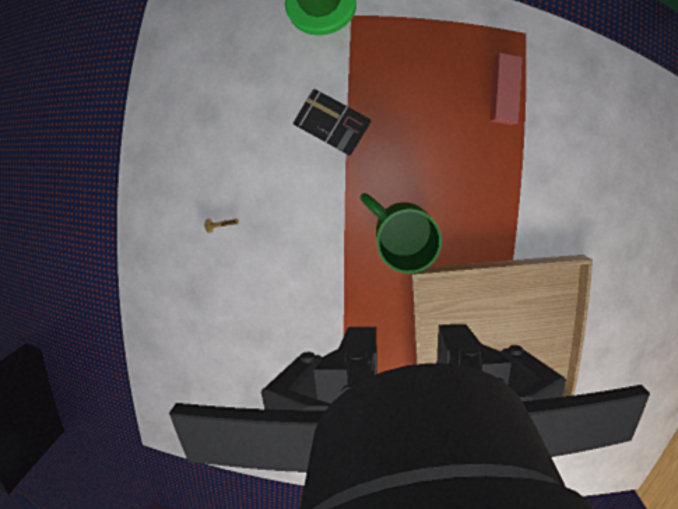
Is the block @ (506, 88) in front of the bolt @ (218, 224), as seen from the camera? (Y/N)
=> Y
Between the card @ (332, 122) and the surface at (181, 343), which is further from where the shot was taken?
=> the surface at (181, 343)
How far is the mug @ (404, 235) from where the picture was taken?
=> around 48.0 cm
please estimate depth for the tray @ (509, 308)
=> around 49.1 cm
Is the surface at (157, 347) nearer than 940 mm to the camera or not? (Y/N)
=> Y
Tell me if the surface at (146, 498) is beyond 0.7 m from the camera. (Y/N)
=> Y
